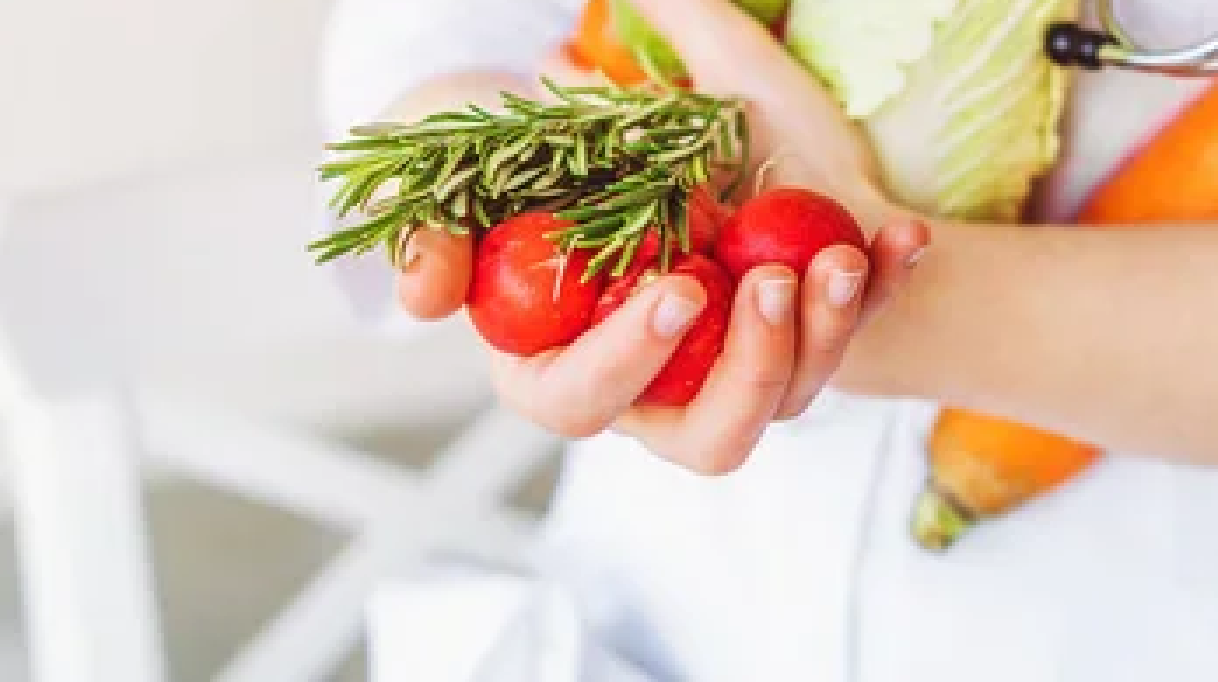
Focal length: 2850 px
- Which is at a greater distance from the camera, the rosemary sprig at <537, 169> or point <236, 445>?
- Point <236, 445>.
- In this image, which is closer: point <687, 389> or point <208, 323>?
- Point <687, 389>.
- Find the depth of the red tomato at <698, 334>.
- 67.5 centimetres.
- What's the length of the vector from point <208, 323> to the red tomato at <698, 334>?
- 31.6 centimetres.
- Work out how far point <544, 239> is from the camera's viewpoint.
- 67.7 centimetres.
